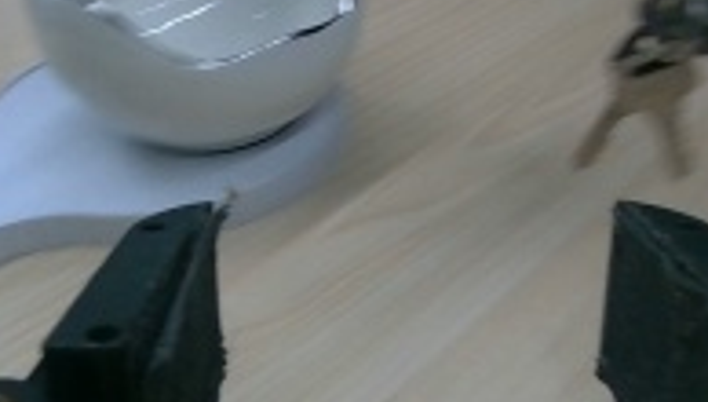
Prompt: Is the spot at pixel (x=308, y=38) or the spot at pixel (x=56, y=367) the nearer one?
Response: spot at pixel (x=56, y=367)

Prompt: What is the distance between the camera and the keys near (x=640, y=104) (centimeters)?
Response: 25.2

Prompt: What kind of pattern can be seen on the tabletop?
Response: It has a streaky wood grain pattern.

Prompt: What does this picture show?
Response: It shows a close view from a robot gripper of a light wooden surface, with a shiny rounded metallic object and some keys near the top.

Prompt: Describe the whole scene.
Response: Two dark gripper fingers reach in from the bottom corners over a pale wood-grain surface. At the upper left, a shiny silvery rounded object sits on a smooth, pale grey-white base. A bunch of keys lies at the upper right, and the image is somewhat blurry.

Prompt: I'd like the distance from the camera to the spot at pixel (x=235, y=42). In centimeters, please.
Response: 36.0

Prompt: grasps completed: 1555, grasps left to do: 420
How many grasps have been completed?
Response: 1555 grasps have been completed.

